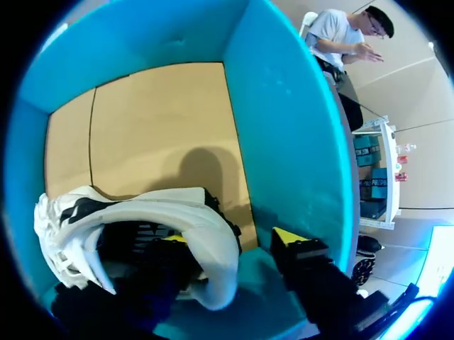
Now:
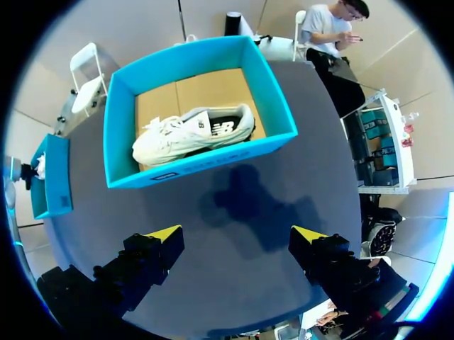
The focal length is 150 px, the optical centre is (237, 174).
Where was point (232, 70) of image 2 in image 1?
[202, 65]
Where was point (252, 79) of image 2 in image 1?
[245, 93]
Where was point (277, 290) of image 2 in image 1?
out of view
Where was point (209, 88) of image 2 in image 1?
[147, 107]
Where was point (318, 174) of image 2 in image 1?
hidden
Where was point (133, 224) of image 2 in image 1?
out of view
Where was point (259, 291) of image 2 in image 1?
out of view
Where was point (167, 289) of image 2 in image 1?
out of view
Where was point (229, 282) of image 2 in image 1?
out of view
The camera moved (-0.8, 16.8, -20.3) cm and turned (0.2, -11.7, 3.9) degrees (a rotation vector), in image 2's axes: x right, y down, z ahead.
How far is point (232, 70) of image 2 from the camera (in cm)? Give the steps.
In image 1: (202, 65)
Lens distortion: too large to triangulate
Depth by eye ≈ 38.7 cm
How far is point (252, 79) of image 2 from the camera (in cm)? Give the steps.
In image 1: (245, 93)
Lens distortion: too large to triangulate
Depth by eye ≈ 34.7 cm
